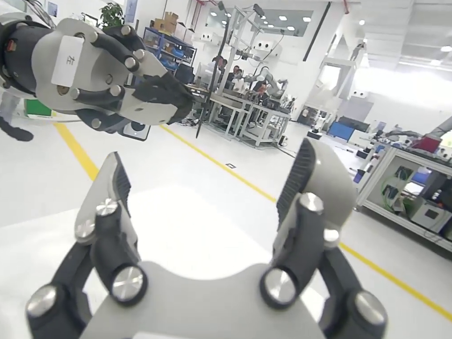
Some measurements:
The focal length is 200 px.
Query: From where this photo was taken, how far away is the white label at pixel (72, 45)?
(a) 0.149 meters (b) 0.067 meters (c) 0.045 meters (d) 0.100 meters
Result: a
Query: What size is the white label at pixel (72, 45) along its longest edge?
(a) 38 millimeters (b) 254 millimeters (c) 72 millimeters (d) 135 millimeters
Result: a
